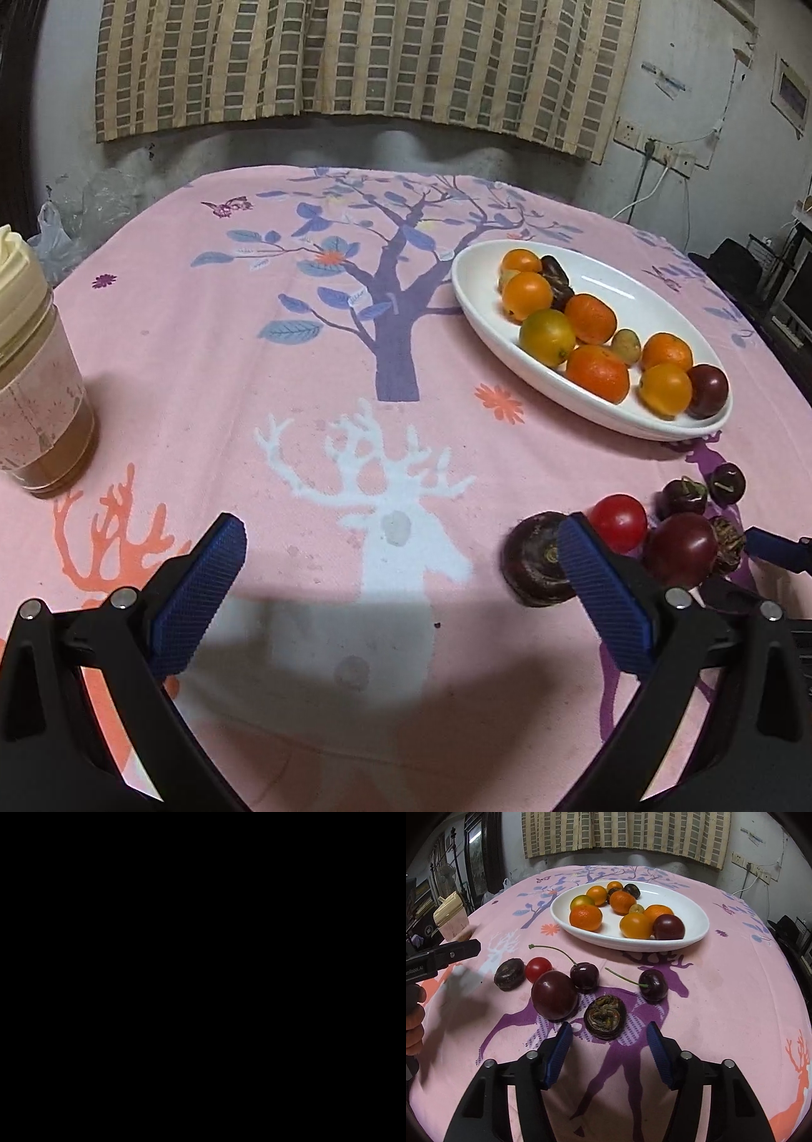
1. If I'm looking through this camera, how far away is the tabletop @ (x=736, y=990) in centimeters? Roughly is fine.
~14 centimetres
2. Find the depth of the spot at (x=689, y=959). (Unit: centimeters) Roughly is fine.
~18 centimetres
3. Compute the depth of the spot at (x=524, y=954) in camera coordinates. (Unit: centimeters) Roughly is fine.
~19 centimetres
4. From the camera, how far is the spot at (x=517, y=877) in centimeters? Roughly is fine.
~86 centimetres
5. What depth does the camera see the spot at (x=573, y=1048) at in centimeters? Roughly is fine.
~12 centimetres
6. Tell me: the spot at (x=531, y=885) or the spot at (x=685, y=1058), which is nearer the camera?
The spot at (x=685, y=1058)
